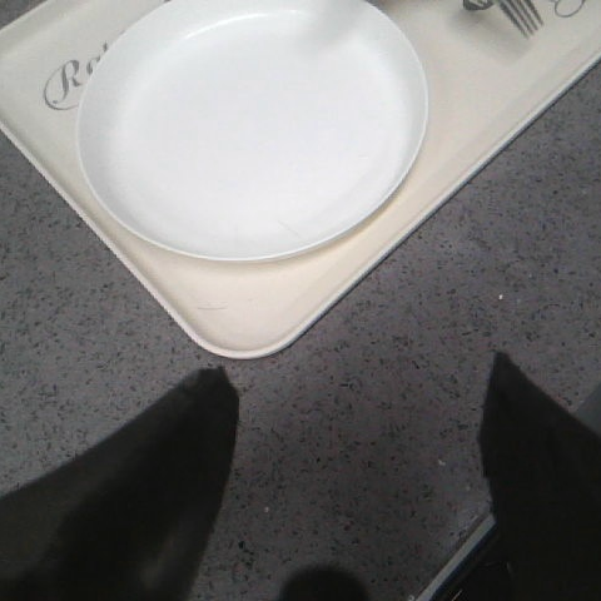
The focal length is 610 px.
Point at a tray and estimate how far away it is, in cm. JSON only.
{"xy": [492, 78], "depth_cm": 34.8}
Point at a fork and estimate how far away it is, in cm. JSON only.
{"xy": [523, 21], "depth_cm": 36.4}
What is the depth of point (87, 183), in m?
0.33
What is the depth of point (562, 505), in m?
0.09
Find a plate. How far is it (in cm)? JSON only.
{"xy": [248, 128], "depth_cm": 33.9}
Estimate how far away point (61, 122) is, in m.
0.35
